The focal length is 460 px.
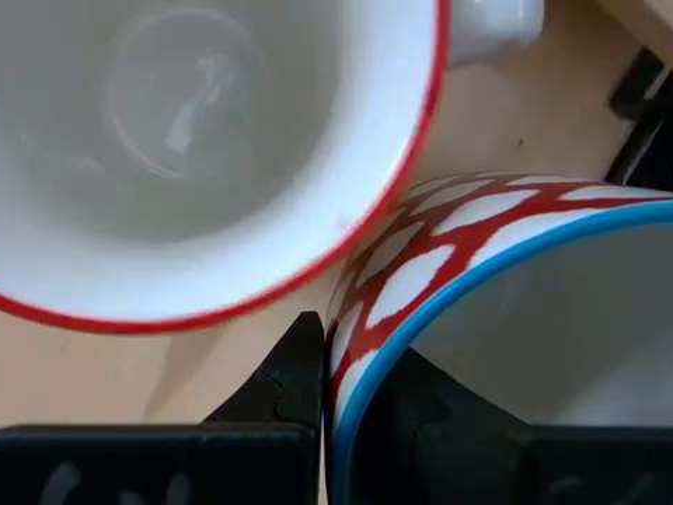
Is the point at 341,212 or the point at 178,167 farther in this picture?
the point at 178,167

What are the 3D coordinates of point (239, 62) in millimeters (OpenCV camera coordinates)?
(-33, -65, 153)

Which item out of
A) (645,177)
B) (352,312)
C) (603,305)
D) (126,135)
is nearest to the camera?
(352,312)

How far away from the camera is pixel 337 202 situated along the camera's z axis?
7.5 cm

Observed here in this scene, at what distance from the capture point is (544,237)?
0.211 feet

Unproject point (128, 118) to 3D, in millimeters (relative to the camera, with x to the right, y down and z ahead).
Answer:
(-71, -46, 149)

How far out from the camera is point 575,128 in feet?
0.605

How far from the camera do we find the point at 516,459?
0.126 feet

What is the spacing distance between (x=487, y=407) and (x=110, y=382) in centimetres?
15.3

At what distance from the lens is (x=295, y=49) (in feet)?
0.509

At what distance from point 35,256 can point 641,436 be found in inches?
3.13

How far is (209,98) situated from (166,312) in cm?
10.9

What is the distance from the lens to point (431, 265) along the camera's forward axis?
7.5 cm

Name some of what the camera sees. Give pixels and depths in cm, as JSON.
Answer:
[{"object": "red-patterned mug", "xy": [520, 309], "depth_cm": 12.7}]

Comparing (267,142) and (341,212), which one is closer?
(341,212)

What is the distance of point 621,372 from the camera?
0.396ft

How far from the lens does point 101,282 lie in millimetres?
70
